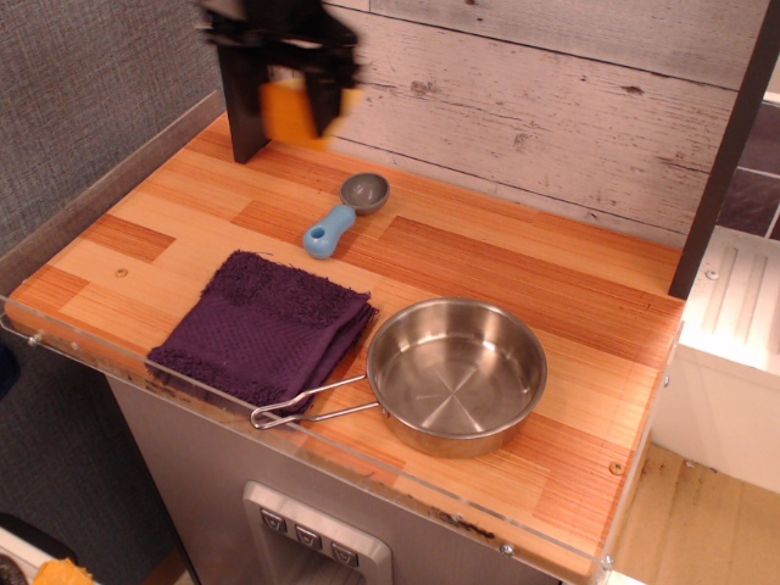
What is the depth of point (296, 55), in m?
0.400
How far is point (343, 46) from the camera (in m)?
0.373
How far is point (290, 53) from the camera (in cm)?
40.2
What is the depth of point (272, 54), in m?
0.406
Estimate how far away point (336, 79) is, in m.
0.395
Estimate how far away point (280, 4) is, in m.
0.369
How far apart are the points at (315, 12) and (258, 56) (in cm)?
4.3
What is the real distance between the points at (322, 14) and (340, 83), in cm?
3.7
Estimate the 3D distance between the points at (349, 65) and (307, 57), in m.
0.027
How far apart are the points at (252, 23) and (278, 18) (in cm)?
2.0
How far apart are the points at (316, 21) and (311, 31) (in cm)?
0.9
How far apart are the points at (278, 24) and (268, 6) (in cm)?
1.0
